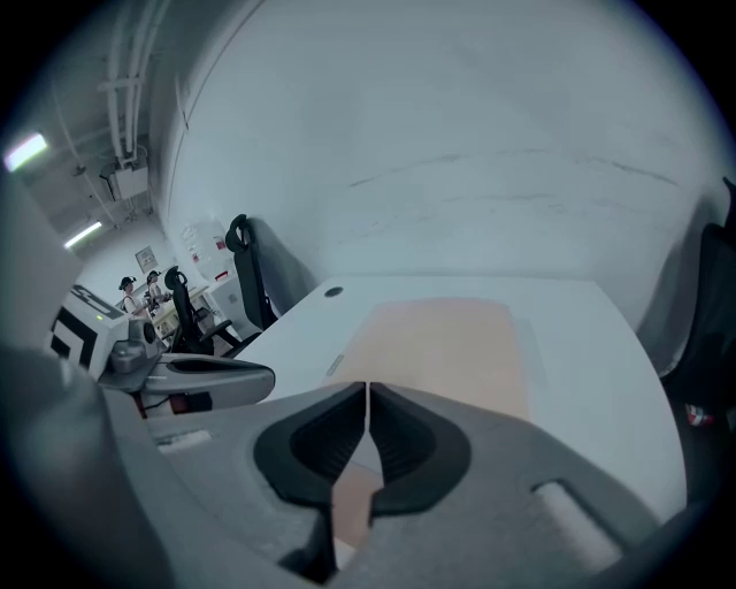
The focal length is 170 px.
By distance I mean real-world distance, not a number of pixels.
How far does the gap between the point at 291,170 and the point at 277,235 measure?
1.047ft

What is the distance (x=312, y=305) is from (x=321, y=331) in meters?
0.15

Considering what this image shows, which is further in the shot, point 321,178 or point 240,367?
point 321,178

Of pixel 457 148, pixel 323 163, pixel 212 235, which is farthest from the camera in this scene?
pixel 212 235

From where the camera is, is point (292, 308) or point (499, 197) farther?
point (292, 308)

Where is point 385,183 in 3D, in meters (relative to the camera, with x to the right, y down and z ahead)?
(0.045, -0.306, 0.436)

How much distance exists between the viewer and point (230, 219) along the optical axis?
0.87m

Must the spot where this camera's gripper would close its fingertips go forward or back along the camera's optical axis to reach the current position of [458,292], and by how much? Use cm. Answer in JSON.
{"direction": "forward", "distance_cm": 30.5}

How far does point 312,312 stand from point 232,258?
1049mm

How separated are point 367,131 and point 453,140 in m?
0.23

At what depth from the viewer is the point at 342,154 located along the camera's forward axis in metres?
0.43

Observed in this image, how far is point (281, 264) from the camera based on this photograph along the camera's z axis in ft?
2.81

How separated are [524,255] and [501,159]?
0.25 m

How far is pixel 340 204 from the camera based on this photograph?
0.53 meters

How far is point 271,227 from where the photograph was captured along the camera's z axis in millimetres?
738

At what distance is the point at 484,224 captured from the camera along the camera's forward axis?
0.38 meters

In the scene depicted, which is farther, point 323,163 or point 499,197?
point 323,163

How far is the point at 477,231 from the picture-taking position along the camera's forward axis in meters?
0.40

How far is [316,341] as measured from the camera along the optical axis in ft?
1.30

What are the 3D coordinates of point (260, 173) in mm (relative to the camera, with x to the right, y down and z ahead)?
(-472, -520, 589)

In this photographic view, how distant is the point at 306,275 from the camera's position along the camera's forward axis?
0.81 m

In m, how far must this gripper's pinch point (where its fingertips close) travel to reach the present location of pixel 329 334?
0.32

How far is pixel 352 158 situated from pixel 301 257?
474 millimetres

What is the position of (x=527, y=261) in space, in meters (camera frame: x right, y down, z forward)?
(0.420, -0.084, 0.365)

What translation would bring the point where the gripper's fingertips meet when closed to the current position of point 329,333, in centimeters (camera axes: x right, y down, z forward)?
(-9.1, 4.4, 30.4)

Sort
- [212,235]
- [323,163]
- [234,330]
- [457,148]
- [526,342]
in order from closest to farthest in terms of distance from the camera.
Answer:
[526,342] < [457,148] < [323,163] < [212,235] < [234,330]

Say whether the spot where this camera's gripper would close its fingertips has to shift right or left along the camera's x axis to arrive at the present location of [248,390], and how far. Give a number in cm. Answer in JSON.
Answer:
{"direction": "left", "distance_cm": 9.1}
